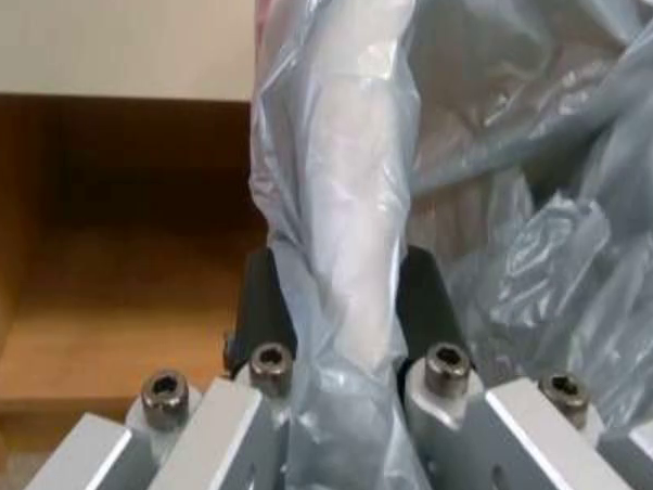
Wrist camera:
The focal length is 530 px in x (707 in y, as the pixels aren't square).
Which of point (x=486, y=94) or point (x=75, y=371) is the shorter distance from the camera? Reply in plain English.
=> Between point (x=486, y=94) and point (x=75, y=371), the one that comes first in depth is point (x=486, y=94).
Depth to point (x=17, y=410), please. Use mm. Reply in plain English.
=> Along the camera's viewing axis, point (x=17, y=410) is 416 millimeters out.
I need to know: is point (x=187, y=228) nearer the camera than point (x=269, y=316) is? True or false?
=> false
What's the depth to point (x=260, y=459) (mm)? Reply in plain English.
=> The scene depth at point (x=260, y=459) is 84 millimeters.
Depth estimate for point (x=244, y=29), please. Use mm. Reply in plain English.
=> Measured from the camera, point (x=244, y=29) is 314 millimeters away.
